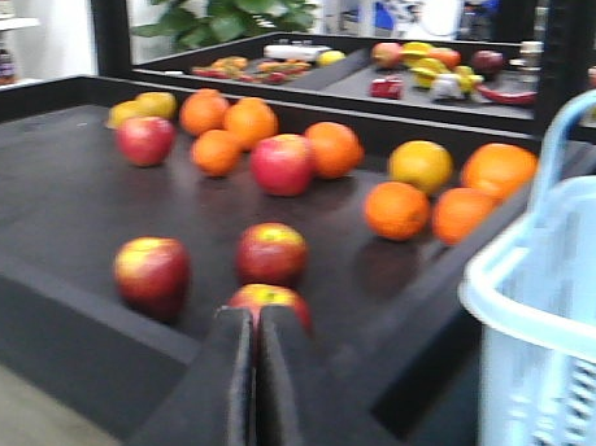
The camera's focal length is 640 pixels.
* **nearest pick (the spot at column 496, row 64, the spot at column 183, row 176):** The spot at column 183, row 176
* **nearest pick (the spot at column 351, row 66, the spot at column 508, row 383):** The spot at column 508, row 383
* **nearest pick (the spot at column 355, row 192, the spot at column 214, row 7):** The spot at column 355, row 192
* **depth to the spot at column 196, row 261:** 75.7 centimeters
* **the spot at column 183, row 176 → the spot at column 351, row 66 length:** 90.6 centimeters
